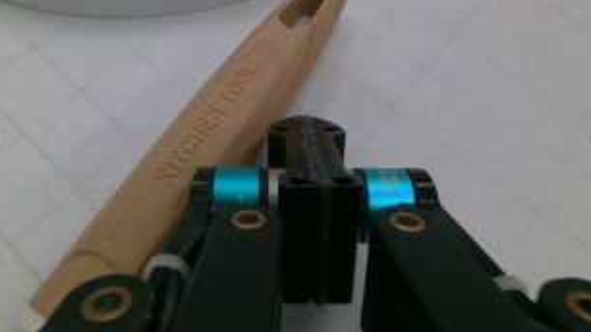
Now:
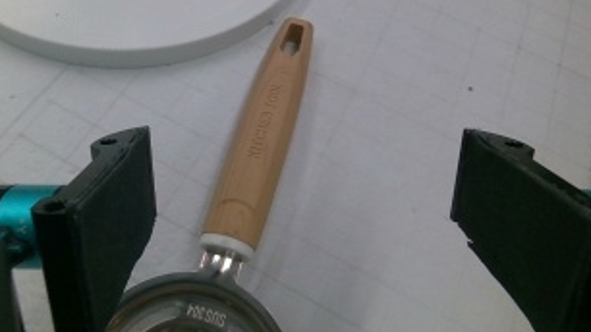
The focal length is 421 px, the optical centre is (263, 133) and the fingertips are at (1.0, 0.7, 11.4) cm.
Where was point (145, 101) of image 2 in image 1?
[63, 63]
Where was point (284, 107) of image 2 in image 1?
[252, 105]
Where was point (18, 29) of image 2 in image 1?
out of view
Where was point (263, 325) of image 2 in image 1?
out of view
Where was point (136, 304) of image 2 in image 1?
out of view
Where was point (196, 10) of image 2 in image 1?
out of view
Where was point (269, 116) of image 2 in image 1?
[218, 117]
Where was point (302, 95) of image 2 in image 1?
[296, 95]
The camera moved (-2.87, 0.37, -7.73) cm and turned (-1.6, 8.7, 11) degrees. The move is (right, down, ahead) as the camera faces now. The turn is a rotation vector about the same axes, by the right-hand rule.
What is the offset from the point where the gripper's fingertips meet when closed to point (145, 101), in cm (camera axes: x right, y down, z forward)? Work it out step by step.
Same point in image 1: (63, 63)
Lens distortion: small
Corrected for the turn = (63, 63) rotated by (1.6, -8.7, -11) degrees = (-35, 94)
Parallax in x = -35 - 145 = -180 px
Pixels from centre = -35 - 263 = -298 px
Depth = (focal length * move right - pixels from centre * move ahead) / parallax = (421 * (-2.87) - (-298) * (-7.73)) / (-180) = (-1208.27 - 2303.54) / (-180) = -3511.81 / (-180) = 19.5 cm
Right of the camera = (x - centre x) * depth / focal length = (145 - 263) * 19.5 / 421 = -5.5 cm
Down from the camera = (y - centre y) * depth / focal length = (101 - 133) * 19.5 / 421 = -1.5 cm
From the fingertips = (right, down, depth) - fingertips = (-5.5, -1.5, 19.5) - (1.0, 0.7, 11.4) = (-6.5, -2.2, 8.1) cm
Would the fingertips close on that exact spot? no
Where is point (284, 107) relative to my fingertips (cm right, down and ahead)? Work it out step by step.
Same point in image 1: (252, 105)
Lens distortion: small
Corrected for the turn = (252, 105) rotated by (1.6, -8.7, -11) degrees = (181, 102)
Parallax in x = 181 - 284 = -103 px
Pixels from centre = 181 - 263 = -82 px
Depth = (focal length * move right - pixels from centre * move ahead) / parallax = (421 * (-2.87) - (-82) * (-7.73)) / (-103) = (-1208.27 - 633.86) / (-103) = -1842.13 / (-103) = 17.9 cm
Right of the camera = (x - centre x) * depth / focal length = (284 - 263) * 17.9 / 421 = 0.9 cm
Down from the camera = (y - centre y) * depth / focal length = (107 - 133) * 17.9 / 421 = -1.1 cm
From the fingertips = (right, down, depth) - fingertips = (0.9, -1.1, 17.9) - (1.0, 0.7, 11.4) = (-0.1, -1.8, 6.5) cm
Would the fingertips close on that exact spot? no
